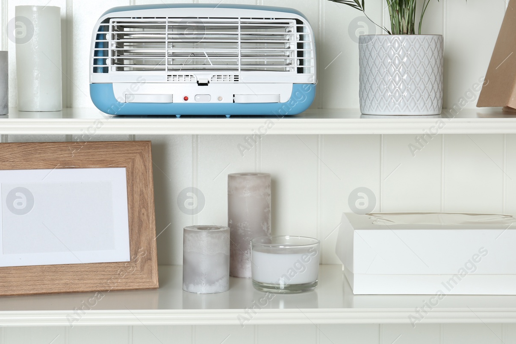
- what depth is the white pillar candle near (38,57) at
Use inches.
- Maybe 44.3 inches.
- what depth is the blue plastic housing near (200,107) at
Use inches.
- Maybe 41.5 inches.
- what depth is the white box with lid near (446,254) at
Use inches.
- Maybe 42.4 inches.
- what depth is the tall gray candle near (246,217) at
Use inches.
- Maybe 45.6 inches.
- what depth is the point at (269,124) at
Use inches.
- Maybe 40.8 inches.
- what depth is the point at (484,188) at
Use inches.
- Maybe 48.8 inches.
